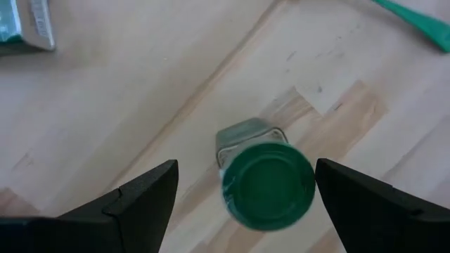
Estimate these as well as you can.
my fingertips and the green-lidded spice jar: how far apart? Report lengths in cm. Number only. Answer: 1.1
